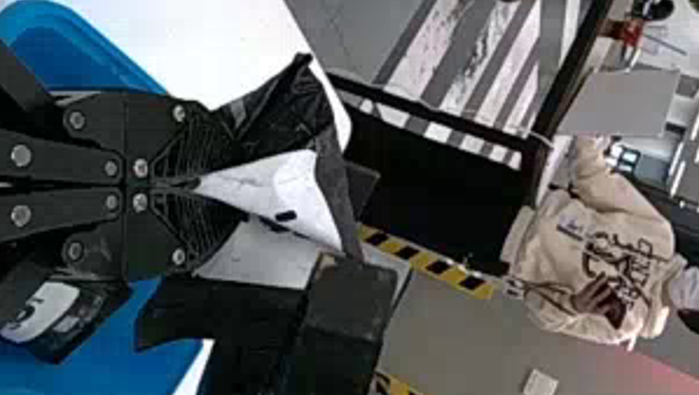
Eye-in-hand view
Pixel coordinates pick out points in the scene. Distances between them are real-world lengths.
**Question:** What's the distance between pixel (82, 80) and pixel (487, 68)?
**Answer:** 3.70 m

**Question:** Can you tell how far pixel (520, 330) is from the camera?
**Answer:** 2.40 m

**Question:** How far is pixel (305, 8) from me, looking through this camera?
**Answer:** 1.80 m

